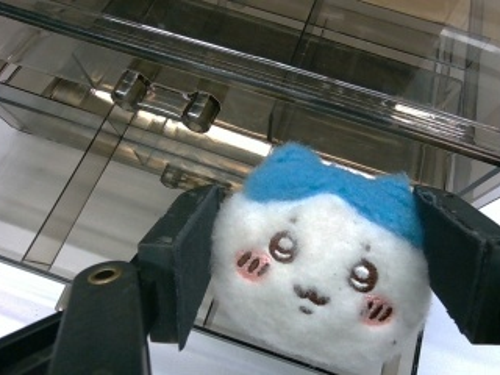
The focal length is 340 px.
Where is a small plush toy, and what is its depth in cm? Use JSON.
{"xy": [321, 289], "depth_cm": 7.0}
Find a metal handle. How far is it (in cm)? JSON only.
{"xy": [192, 108], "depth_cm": 11.1}
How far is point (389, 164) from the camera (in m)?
0.12
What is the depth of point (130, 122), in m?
0.16
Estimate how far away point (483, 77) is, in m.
0.13
